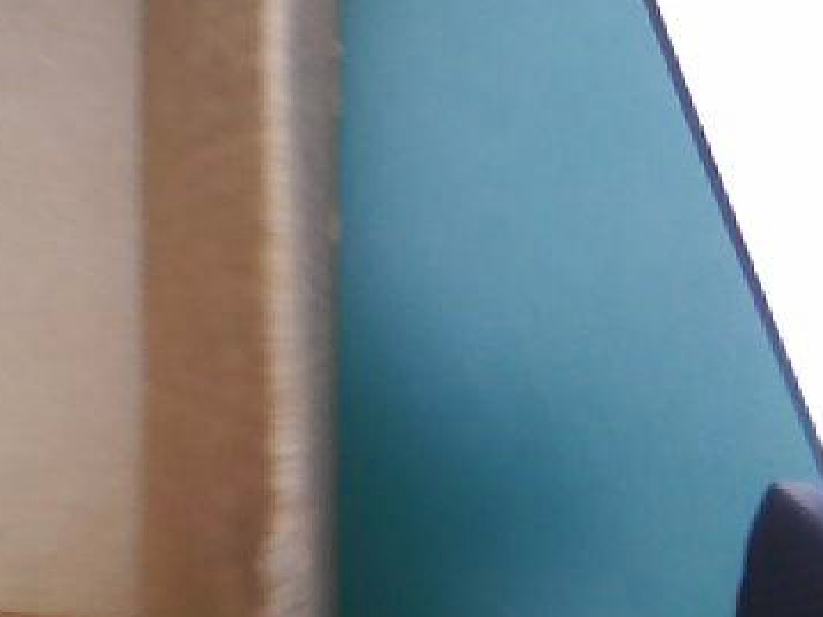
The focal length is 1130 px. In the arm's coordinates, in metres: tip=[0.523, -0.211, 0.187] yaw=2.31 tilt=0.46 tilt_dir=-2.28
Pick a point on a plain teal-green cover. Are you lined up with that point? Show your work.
Plain teal-green cover: pixel (569, 416)
Where the gripper would land: (363, 468)
Gap right in the image ≈ 0.042 m
Gap up in the image ≈ 0.012 m
Image right, in the arm's axes = (cos(yaw), sin(yaw)) = (cos(2.31), sin(2.31)) = (-0.674, 0.739)
Image up, in the arm's axes = (-sin(yaw), cos(yaw)) = (-0.739, -0.674)
Move = gap right × image right + gap up × image up = 0.042 × (-0.674, 0.739) + 0.012 × (-0.739, -0.674) = (-0.037, 0.023) m
Target = tip + move = (0.523, -0.211) + (-0.037, 0.023) = (0.486, -0.188) m
Length of the move = √((-0.037)² + 0.023²) = 0.044 m
Lined up (within 0.02 m)? 0.044 ≥ 0.02, so no
